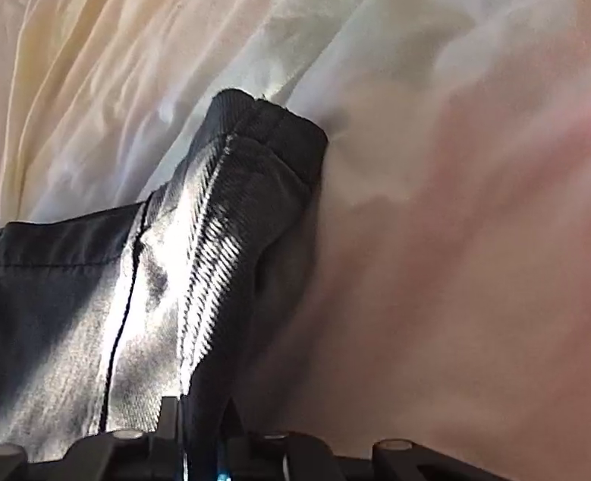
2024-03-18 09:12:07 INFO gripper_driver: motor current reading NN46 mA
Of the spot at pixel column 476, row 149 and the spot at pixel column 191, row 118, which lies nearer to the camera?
The closer one is the spot at pixel column 476, row 149.
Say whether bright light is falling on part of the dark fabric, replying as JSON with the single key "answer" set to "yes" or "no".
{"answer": "yes"}
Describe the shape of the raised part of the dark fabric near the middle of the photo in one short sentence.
It is a folded, upright shape with a blunt, rounded top.
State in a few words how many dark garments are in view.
One dark garment
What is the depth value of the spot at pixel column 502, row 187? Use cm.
The depth is 14.9 cm.
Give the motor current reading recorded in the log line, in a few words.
NN46 mA
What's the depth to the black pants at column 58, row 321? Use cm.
The black pants at column 58, row 321 sits about 24.1 cm away.
